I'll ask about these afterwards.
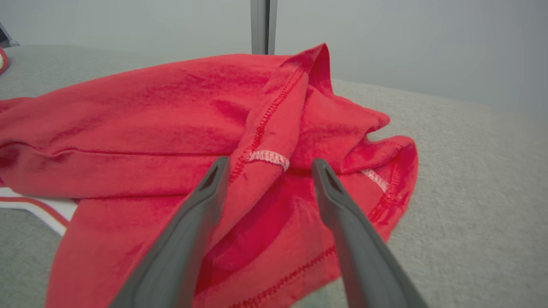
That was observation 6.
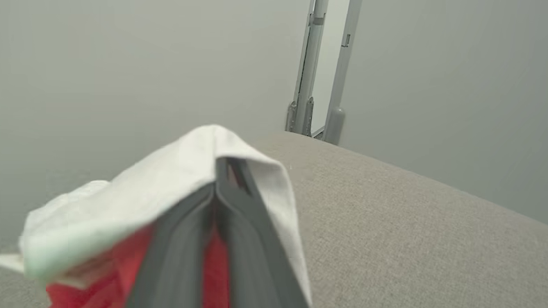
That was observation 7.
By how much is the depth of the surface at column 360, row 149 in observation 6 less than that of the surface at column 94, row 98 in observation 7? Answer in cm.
38.4cm
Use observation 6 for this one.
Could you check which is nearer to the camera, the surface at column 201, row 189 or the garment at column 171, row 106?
the surface at column 201, row 189
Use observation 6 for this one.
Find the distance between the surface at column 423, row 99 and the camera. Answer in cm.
~27.2cm
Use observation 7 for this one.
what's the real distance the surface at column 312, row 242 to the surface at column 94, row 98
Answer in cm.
~44.0cm
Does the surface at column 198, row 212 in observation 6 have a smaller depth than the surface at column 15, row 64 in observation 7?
yes
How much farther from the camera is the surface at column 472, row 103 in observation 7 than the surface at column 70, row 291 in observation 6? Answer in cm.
72.7cm
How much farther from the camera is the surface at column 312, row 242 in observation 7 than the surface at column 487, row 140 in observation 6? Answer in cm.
11.9cm
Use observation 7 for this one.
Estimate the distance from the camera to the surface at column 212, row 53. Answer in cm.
~72.5cm
